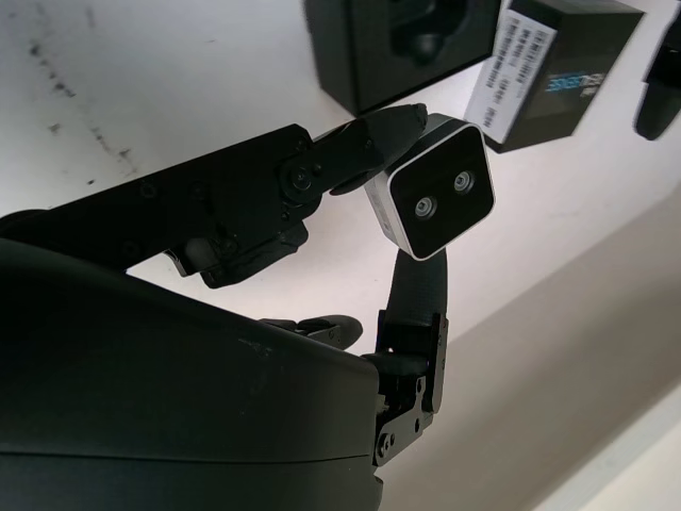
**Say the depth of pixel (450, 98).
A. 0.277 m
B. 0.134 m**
A

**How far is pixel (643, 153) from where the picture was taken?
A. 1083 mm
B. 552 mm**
B

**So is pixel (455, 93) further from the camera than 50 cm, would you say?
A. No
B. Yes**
A

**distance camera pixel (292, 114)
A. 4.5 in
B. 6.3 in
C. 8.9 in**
C

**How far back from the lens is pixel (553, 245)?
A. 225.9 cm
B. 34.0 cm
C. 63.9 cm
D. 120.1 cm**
C

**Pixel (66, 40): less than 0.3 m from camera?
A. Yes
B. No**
A

